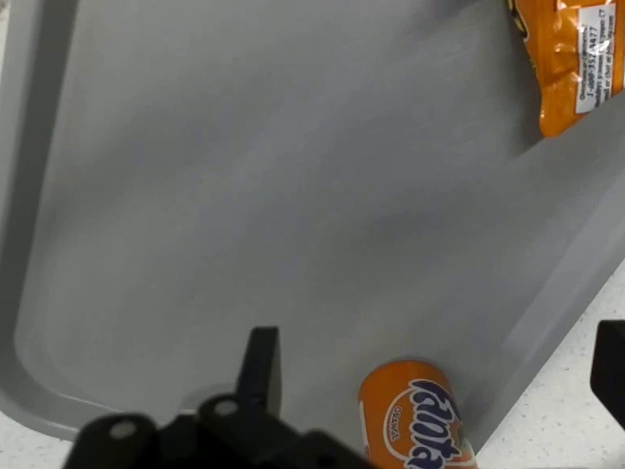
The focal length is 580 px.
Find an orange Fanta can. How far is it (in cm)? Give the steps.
Location: (413, 428)
Opposite edges: (362, 428), (459, 413)
Span in pixels = sqrt((459 - 362)^2 + (428 - 413)^2) = 98 px
Physical span: about 5.2 cm
Depth = focal length * physical span / span in pixels = 580 * 5.2 / 98 = 30.8 cm
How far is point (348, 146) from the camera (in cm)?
28.3
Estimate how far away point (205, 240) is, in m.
0.31
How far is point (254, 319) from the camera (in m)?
0.33
